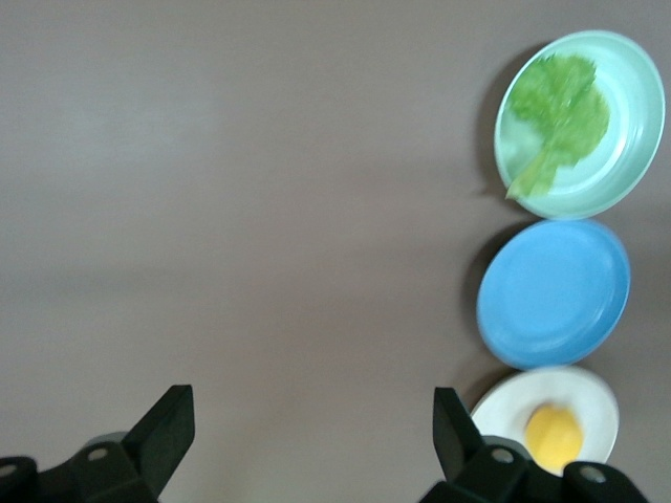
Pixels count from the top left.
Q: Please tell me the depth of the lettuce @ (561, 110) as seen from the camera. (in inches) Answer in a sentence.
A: The camera's distance to the lettuce @ (561, 110) comes out to 17.7 inches.
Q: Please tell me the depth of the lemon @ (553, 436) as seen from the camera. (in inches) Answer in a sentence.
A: The camera's distance to the lemon @ (553, 436) comes out to 20.9 inches.
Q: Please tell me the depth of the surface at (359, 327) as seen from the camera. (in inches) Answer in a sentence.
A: The camera's distance to the surface at (359, 327) comes out to 20.1 inches.
